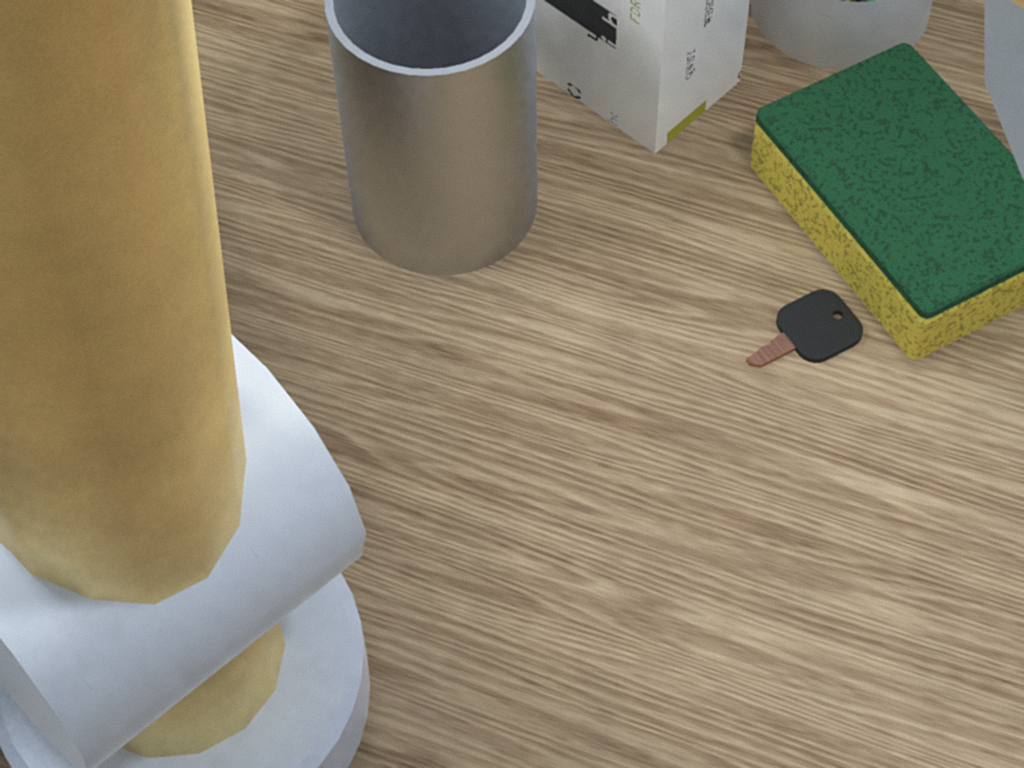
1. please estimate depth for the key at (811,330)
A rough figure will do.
Estimated at 0.73 m.
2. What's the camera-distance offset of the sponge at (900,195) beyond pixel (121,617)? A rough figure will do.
0.21 m.
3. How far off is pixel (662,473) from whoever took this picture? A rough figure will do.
That's 0.70 m.
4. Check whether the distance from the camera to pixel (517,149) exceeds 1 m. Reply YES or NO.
NO
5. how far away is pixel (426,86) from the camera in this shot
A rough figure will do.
The camera is 0.66 m from pixel (426,86).
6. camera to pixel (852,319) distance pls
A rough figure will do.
It's 0.73 m away.
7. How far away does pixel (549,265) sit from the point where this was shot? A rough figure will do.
I'd say 0.75 m.
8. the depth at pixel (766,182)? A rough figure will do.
0.77 m, roughly.
